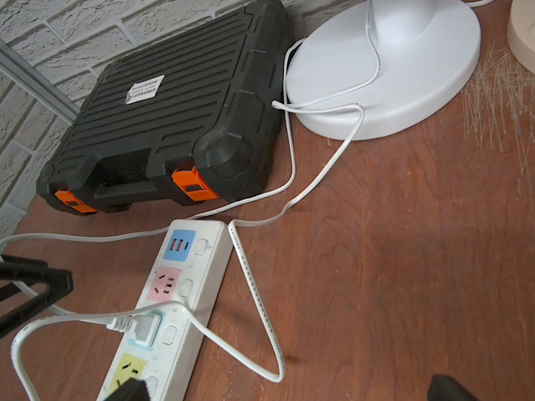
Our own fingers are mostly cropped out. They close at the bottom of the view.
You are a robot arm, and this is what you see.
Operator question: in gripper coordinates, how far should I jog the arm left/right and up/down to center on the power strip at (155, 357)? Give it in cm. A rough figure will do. To center the power strip at (155, 357) on the tool axis, the gripper moves 12 centimeters to the left and 12 centimeters down.
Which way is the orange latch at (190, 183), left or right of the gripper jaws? The answer is left.
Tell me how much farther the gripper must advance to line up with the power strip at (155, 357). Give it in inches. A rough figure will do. 5 inches or so.
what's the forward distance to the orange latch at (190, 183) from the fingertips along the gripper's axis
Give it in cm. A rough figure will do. Approx. 25 centimeters.
